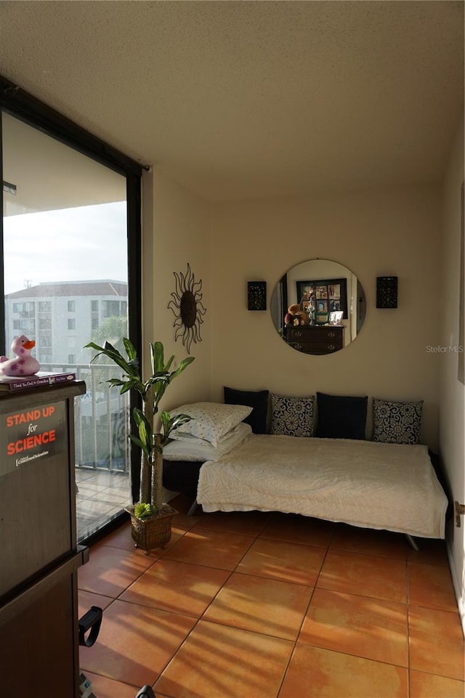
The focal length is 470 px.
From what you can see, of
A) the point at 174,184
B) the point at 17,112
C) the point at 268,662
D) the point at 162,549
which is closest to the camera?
the point at 268,662

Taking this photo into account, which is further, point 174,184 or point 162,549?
point 174,184

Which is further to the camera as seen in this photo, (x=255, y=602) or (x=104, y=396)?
(x=104, y=396)

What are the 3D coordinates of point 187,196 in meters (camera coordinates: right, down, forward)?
(-0.40, -1.35, 4.21)

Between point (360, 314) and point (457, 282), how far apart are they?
58.6 inches

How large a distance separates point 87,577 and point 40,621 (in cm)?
139

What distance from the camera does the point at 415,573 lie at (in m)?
2.78

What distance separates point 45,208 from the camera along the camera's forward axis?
8.70 feet

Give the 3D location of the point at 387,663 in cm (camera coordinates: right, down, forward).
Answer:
(67, 135, 204)

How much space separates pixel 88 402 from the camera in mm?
3139

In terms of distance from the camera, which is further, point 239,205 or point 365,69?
point 239,205

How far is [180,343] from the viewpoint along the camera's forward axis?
409cm

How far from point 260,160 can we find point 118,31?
65.2 inches

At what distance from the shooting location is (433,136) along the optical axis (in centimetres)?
304

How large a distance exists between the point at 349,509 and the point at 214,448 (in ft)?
3.41

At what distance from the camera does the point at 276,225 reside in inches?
177

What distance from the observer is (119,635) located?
7.29ft

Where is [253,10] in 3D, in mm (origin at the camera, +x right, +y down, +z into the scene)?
(80, -1302, 1824)

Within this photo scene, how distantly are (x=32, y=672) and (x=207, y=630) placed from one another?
3.37 feet

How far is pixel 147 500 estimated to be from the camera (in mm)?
3148

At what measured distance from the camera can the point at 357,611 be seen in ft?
7.93

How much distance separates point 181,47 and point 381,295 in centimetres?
271

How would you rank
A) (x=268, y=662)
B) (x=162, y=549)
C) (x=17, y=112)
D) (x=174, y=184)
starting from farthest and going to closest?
(x=174, y=184) → (x=162, y=549) → (x=17, y=112) → (x=268, y=662)
